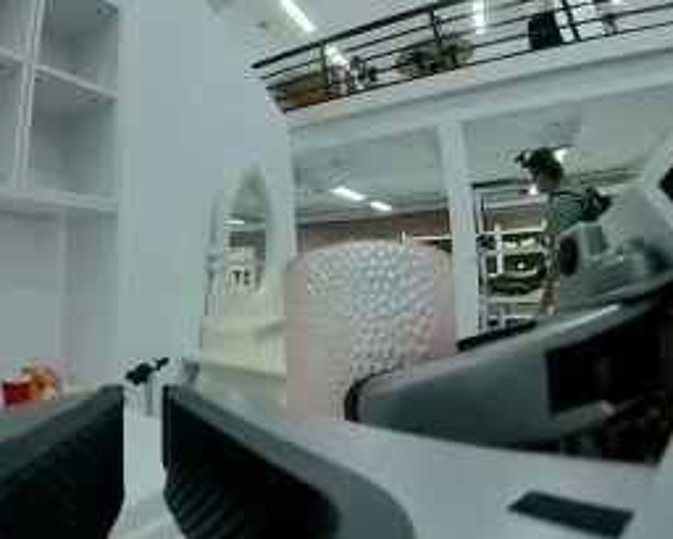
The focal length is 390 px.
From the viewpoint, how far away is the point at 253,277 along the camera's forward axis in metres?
1.991

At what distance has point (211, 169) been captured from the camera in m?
1.708

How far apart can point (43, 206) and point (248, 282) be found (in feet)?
4.054

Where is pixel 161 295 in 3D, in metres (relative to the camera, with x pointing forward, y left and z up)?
(1.369, 0.615, -0.114)

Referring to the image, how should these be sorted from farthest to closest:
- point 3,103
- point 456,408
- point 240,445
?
point 3,103, point 456,408, point 240,445

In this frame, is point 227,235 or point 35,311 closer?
point 35,311

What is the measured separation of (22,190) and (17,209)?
0.569 ft

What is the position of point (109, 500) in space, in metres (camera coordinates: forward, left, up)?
(0.095, 0.056, -0.069)

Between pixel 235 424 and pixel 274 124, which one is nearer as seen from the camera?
pixel 235 424

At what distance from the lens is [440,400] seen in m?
0.134

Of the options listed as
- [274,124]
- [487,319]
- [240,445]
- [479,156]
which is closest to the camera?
[240,445]

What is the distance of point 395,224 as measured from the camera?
22.838 feet

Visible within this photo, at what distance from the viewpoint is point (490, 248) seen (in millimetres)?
4123

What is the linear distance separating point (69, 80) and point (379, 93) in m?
3.965

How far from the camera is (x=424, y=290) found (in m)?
0.169

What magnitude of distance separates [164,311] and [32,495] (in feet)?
4.732

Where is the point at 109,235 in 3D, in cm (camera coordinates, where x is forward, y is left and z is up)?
(89.1, 56.0, 7.3)

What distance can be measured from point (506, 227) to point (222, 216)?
3.321 meters

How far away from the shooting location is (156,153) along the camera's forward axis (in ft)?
4.407

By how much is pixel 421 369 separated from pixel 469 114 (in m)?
4.374

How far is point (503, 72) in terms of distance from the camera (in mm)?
3869

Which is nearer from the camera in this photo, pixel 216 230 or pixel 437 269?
pixel 437 269

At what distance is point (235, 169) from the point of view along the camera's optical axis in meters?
1.901
